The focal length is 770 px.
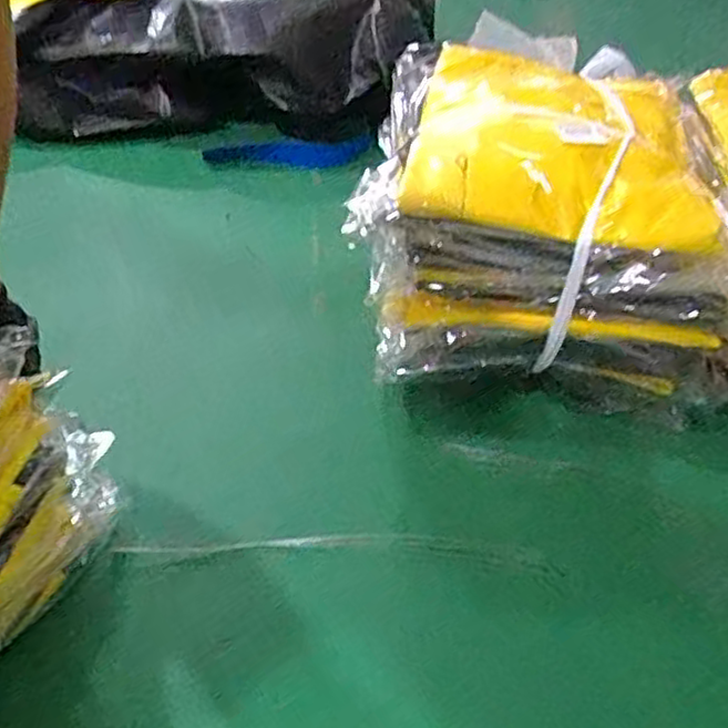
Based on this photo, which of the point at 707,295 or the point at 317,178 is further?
the point at 317,178

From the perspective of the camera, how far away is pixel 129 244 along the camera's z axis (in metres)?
0.825

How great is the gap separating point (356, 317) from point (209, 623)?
32.8 cm

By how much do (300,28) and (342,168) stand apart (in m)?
0.205

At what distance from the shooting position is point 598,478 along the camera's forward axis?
2.033 ft

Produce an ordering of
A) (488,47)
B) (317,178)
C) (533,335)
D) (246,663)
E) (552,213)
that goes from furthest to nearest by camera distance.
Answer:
(317,178), (488,47), (533,335), (552,213), (246,663)

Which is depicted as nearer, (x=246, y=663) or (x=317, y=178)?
(x=246, y=663)

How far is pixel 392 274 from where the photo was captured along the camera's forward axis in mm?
608

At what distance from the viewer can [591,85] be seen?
72.1 centimetres

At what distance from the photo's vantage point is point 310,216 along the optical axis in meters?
0.820

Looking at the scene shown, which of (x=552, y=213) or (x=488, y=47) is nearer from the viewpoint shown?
(x=552, y=213)

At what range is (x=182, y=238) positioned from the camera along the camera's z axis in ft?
2.724

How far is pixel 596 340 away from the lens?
1.945 feet

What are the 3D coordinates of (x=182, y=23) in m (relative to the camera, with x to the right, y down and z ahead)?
(-0.211, -0.394, 0.884)

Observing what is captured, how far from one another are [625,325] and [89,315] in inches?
20.51

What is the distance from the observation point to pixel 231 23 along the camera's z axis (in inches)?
35.23

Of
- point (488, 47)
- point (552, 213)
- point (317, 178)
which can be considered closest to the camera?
point (552, 213)

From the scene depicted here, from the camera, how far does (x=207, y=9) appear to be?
882 millimetres

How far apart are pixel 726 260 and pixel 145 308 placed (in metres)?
0.538

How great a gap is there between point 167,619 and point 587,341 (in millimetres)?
362

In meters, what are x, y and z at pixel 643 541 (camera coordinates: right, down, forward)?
(0.211, 0.134, 0.586)

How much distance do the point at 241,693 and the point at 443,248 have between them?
331 mm

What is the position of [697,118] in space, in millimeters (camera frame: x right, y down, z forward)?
(325, -240, 755)
